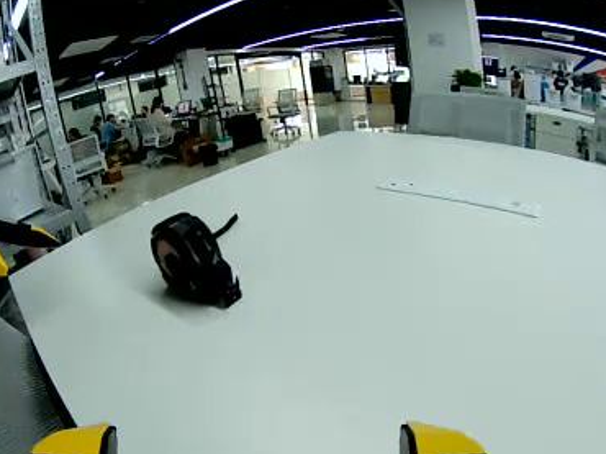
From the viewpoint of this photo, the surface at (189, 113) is 484.2 cm away.
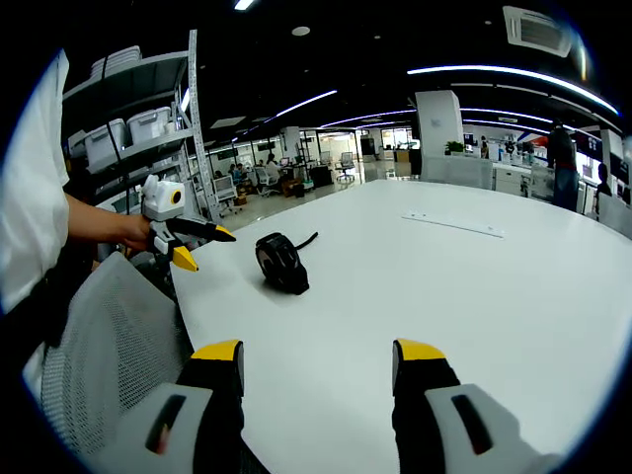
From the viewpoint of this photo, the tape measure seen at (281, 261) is 30.9 cm away.
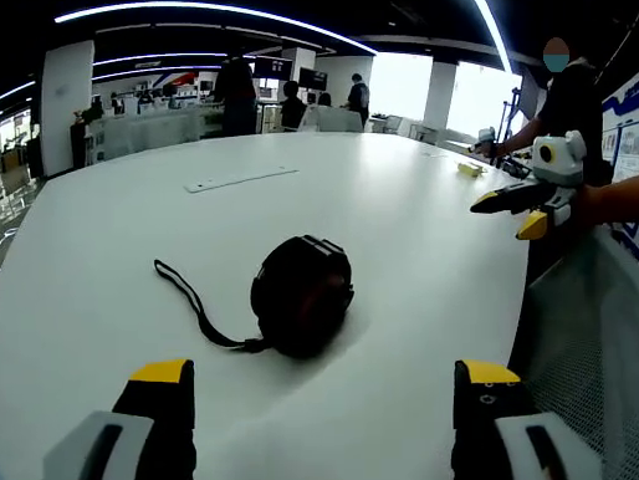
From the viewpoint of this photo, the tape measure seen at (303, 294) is 18.2 cm away.
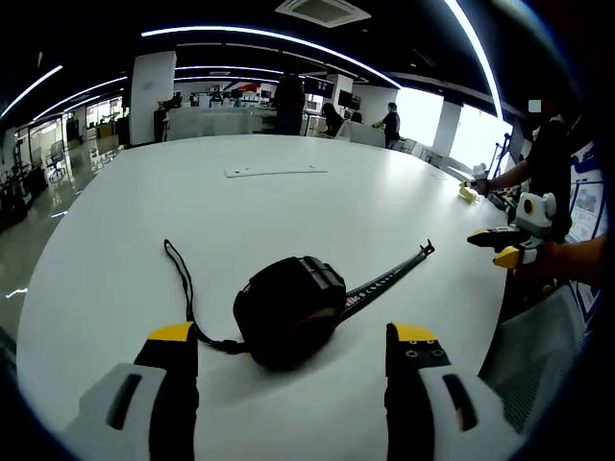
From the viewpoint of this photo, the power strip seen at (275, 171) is 50.4 cm away.
